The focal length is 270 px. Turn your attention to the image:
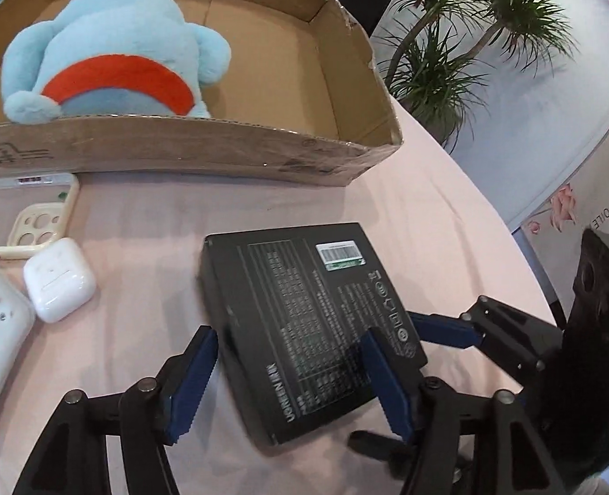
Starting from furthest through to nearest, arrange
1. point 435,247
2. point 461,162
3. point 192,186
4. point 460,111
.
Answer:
point 461,162, point 460,111, point 435,247, point 192,186

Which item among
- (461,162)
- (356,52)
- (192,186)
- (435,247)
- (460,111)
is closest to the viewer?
(192,186)

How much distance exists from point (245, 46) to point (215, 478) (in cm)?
45.5

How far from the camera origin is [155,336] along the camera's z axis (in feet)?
0.505

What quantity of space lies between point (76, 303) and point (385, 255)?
0.277 meters

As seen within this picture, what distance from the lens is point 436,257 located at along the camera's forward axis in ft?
1.049

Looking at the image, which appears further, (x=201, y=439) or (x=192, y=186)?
(x=192, y=186)

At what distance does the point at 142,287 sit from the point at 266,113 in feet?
0.732

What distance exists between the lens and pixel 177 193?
206mm

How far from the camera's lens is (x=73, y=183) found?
0.515 ft

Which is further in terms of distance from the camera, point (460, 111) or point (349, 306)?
point (460, 111)

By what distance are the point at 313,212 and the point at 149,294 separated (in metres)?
0.162

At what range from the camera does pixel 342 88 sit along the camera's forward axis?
0.984 feet

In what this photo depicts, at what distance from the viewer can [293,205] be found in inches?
9.87

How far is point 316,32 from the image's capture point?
350 mm

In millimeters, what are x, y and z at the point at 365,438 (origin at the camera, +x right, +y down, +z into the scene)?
(40, 115, 133)

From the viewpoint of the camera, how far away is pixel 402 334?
0.559ft

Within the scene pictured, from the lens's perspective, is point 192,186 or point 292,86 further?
point 292,86

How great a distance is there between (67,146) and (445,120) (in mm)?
1653

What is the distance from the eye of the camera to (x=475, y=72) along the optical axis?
1.188 metres

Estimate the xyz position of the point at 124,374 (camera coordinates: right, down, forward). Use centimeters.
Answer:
(-11.4, 8.2, 13.2)

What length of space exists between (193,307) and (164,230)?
0.213 feet

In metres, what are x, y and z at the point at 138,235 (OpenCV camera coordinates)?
(-0.125, -0.009, 0.178)
